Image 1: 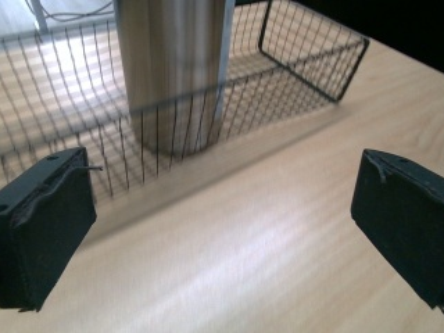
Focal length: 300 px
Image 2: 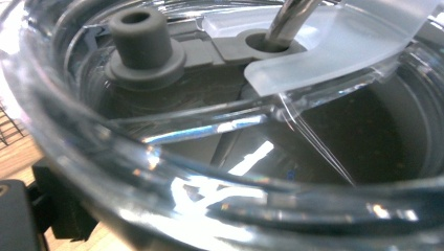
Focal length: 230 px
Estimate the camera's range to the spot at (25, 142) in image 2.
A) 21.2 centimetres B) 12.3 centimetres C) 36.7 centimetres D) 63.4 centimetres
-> A) 21.2 centimetres
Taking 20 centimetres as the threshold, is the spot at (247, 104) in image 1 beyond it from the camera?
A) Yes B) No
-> A) Yes
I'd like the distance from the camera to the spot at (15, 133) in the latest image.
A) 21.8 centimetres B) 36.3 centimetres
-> A) 21.8 centimetres
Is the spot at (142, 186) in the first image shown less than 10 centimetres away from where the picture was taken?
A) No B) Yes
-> A) No
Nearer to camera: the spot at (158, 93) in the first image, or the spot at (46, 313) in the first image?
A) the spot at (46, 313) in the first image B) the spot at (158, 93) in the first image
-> A) the spot at (46, 313) in the first image
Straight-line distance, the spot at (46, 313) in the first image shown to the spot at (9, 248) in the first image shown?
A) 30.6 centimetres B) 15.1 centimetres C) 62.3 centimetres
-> B) 15.1 centimetres
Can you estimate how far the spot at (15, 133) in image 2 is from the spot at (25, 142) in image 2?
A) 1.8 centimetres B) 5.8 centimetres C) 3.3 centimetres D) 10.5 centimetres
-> A) 1.8 centimetres
